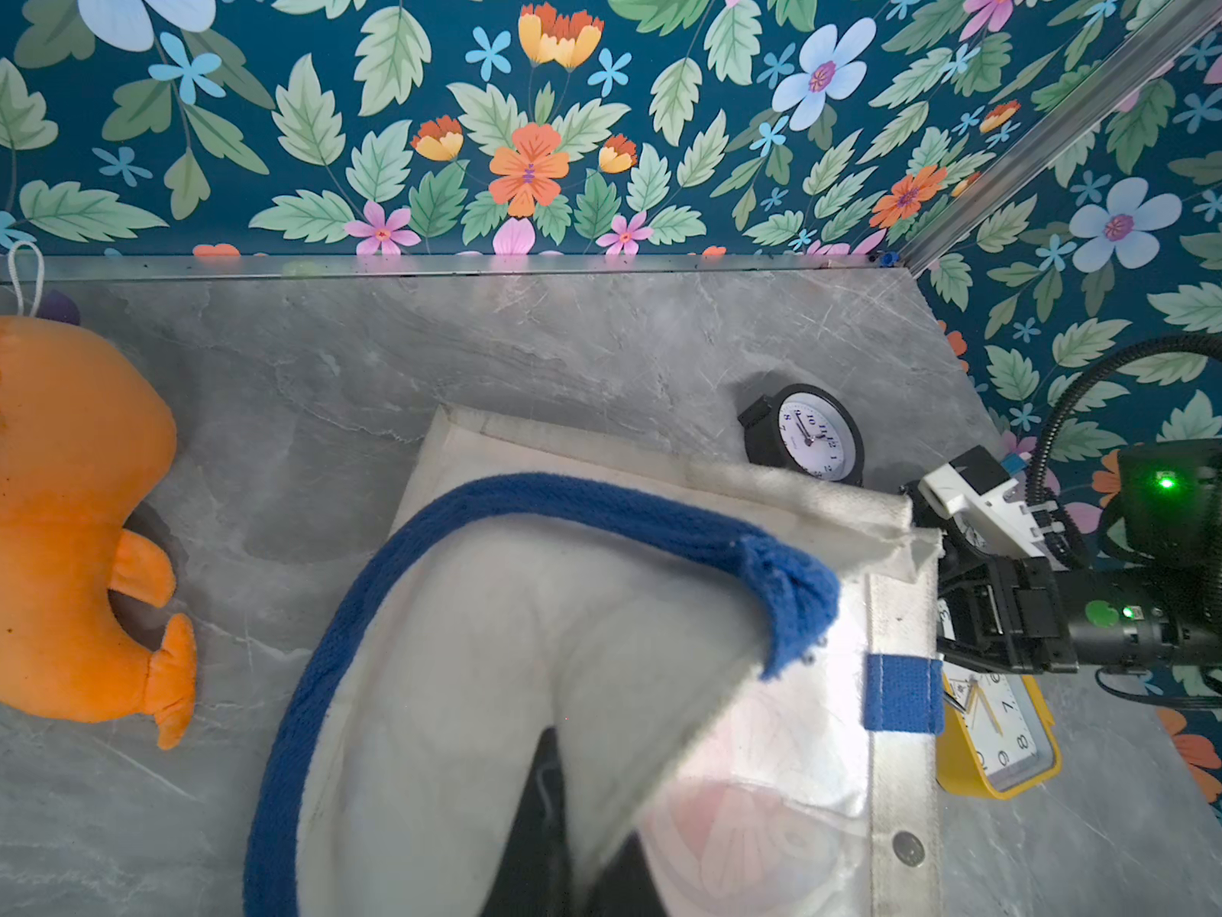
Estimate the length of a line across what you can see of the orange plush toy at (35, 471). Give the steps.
Actual size ≈ 19.0 cm
Endpoints: (35, 318), (35, 715)
Apparent size = 715 − 318 = 397 px
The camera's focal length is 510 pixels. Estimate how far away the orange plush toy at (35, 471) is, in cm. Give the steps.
Depth = focal length × actual size / apparent size = 510 × 19.0 / 397 = 24.4 cm
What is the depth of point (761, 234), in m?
0.606
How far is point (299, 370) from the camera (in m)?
0.390
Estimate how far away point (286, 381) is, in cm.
38.4
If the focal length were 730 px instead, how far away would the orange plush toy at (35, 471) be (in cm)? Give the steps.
Depth = focal length × actual size / apparent size = 730 × 19.0 / 397 = 34.9 cm
